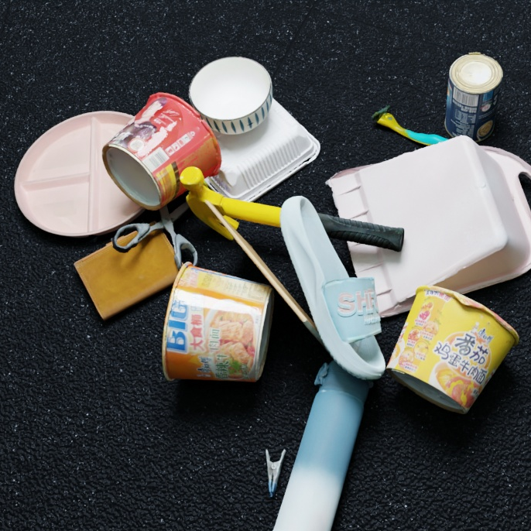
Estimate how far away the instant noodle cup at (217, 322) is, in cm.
88.4
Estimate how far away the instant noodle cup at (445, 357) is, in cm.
85.3
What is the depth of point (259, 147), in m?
1.03
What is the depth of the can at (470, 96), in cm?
103.9
